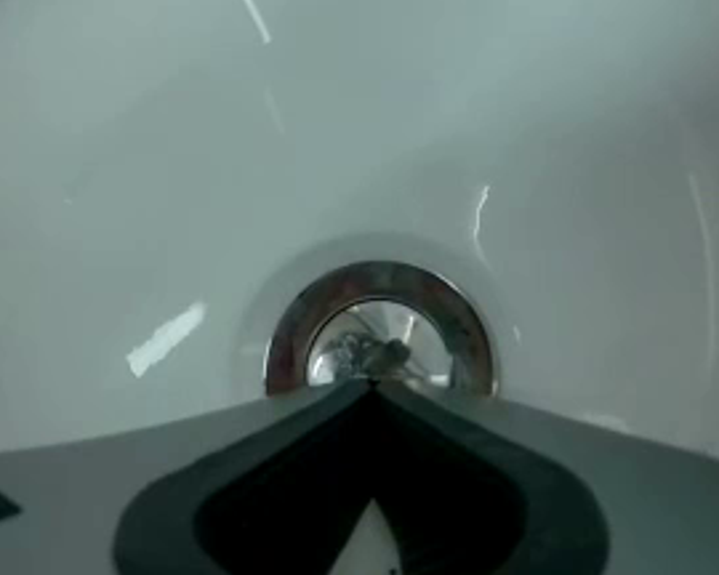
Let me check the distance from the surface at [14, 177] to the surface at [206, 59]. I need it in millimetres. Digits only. 187
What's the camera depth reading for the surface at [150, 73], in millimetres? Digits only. 247
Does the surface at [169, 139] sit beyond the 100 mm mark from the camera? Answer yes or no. Yes.
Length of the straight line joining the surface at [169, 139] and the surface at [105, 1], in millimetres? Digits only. 147
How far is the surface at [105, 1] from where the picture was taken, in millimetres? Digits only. 244
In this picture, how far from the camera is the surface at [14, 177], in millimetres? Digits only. 263
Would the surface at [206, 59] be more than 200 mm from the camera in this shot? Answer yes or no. Yes.
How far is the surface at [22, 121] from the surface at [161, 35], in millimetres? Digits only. 142
